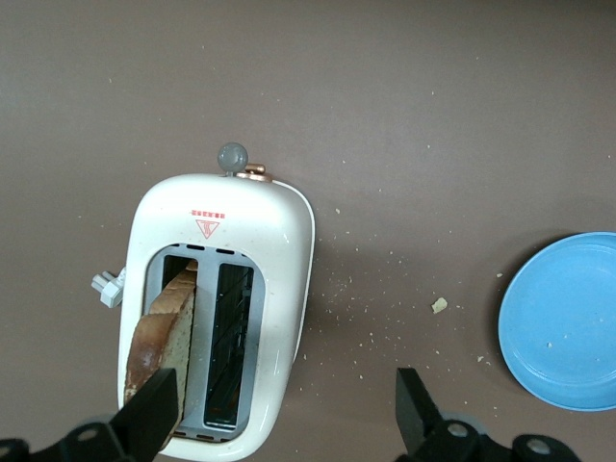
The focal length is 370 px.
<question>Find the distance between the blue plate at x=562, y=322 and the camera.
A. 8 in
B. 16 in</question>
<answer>B</answer>
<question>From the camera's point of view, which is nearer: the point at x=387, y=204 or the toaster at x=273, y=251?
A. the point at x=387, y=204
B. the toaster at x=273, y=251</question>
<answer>B</answer>
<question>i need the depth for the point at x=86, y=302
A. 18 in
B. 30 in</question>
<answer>A</answer>
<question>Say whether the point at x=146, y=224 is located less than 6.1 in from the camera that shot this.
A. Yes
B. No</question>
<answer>B</answer>
